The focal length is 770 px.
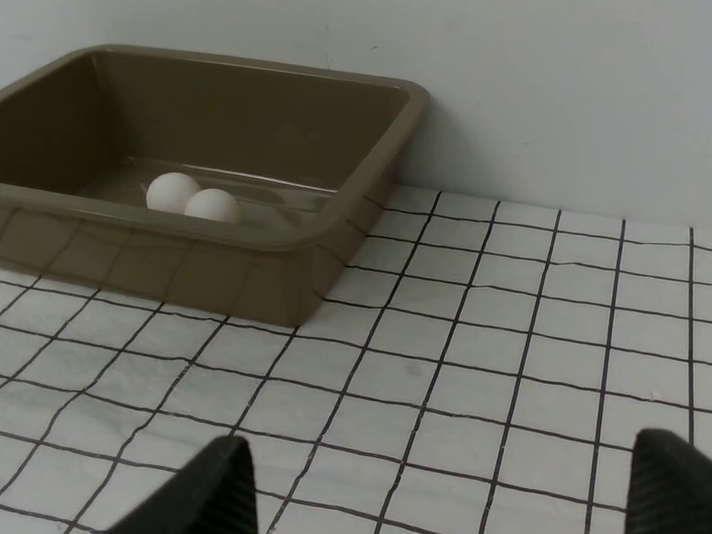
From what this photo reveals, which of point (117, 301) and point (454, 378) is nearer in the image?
point (454, 378)

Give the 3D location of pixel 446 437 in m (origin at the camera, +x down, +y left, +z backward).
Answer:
(0.096, -0.051, -0.430)

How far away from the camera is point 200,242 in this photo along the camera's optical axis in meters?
0.466

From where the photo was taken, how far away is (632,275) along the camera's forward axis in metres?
0.552

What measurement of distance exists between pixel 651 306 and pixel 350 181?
0.739 feet

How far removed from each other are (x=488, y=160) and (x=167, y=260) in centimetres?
27.4

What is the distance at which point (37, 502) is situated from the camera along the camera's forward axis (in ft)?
1.334

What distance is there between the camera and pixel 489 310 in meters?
0.526

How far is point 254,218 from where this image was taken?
620 mm

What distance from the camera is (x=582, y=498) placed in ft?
1.286

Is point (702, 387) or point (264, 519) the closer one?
point (264, 519)

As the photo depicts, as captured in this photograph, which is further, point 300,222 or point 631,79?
point 300,222

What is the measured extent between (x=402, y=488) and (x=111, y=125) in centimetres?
43.0

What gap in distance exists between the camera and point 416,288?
1.805 feet

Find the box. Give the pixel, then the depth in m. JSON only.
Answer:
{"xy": [331, 223], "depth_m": 0.446}

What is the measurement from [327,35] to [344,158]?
0.095 meters

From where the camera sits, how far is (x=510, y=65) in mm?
573

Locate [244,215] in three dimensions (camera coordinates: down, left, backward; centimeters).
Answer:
(-4.1, 8.8, -62.1)
